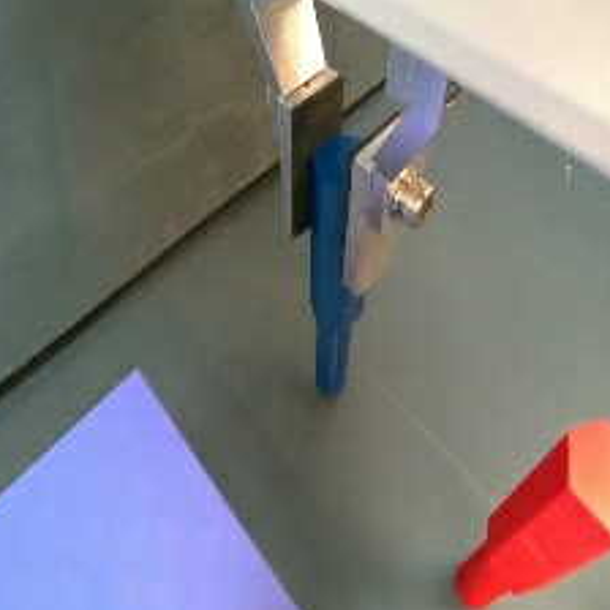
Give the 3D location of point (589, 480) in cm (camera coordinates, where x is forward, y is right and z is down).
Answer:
(9.8, 6.7, 3.1)

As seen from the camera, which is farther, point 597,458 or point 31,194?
point 31,194

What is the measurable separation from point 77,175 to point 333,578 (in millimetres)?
196

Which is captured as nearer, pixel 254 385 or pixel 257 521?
pixel 257 521

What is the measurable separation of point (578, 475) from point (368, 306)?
0.15 metres

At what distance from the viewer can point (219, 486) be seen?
7.73 inches

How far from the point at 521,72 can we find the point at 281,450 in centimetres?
16.7

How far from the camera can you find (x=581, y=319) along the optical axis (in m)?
0.24

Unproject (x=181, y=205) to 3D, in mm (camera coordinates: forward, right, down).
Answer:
(254, -73, -44)

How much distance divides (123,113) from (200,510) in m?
0.17

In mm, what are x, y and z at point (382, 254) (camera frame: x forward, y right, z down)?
(145, 26, -13)

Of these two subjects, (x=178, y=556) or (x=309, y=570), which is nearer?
(x=178, y=556)

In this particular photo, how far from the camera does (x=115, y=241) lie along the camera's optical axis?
0.23 metres

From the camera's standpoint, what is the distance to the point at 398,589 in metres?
0.18

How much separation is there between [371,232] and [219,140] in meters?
0.16

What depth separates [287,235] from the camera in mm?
269

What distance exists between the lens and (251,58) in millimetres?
275

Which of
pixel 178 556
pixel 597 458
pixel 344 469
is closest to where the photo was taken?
pixel 597 458

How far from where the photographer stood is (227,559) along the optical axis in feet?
0.43

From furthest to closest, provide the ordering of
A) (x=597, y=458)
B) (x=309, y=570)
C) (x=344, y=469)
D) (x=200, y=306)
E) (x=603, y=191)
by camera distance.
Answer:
(x=603, y=191)
(x=200, y=306)
(x=344, y=469)
(x=309, y=570)
(x=597, y=458)

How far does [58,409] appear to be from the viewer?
21.2 centimetres

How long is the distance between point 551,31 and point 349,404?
169 millimetres

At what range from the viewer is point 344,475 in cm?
20.0
